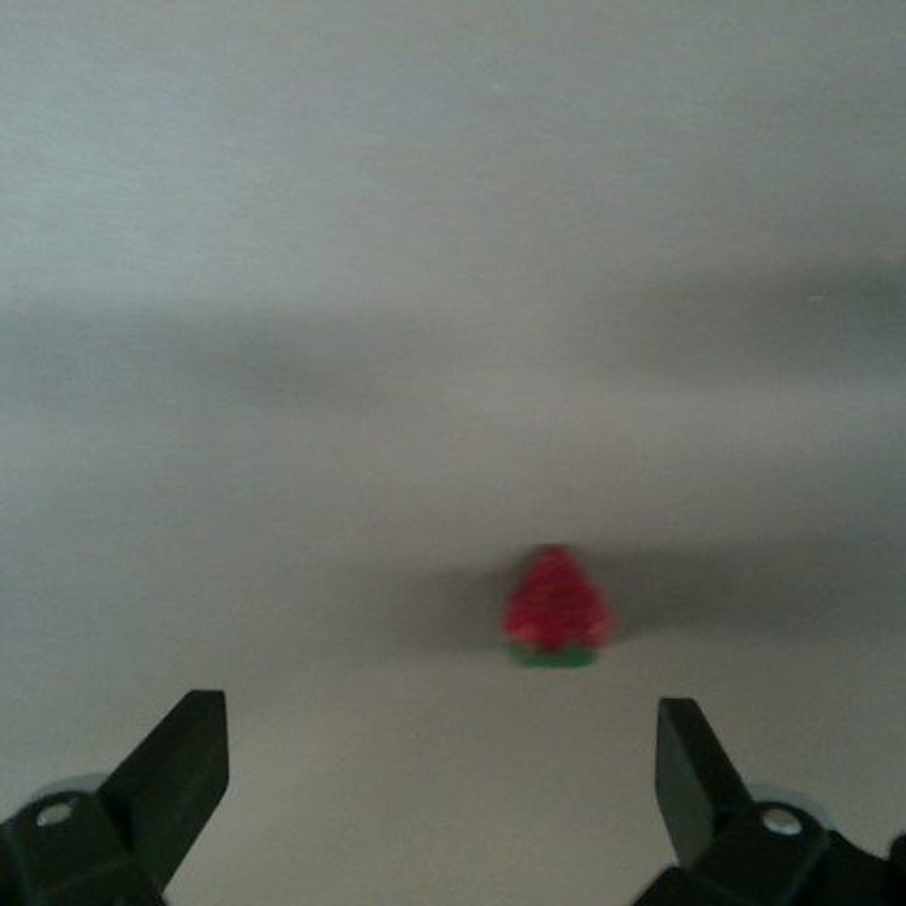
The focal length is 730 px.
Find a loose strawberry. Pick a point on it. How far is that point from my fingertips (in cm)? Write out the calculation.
Where the fingertips would meet: at (443, 737), depth: about 16.4 cm
Loose strawberry: at (557, 608), depth: about 22.7 cm
Forward = object depth - fingertip depth = 22.7 - 16.4 = 6.3 cm
Right of the fingertips: about 3.2 cm
Down from the fingertips: about -1.6 cm
Straight-line distance = sqrt(forward^2 + right^2 + down^2) = sqrt(6.3^2 + 3.2^2 + (-1.6)^2) = 7.2 cm
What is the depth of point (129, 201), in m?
0.208
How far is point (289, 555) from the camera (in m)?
0.238
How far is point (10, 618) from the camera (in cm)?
24.7
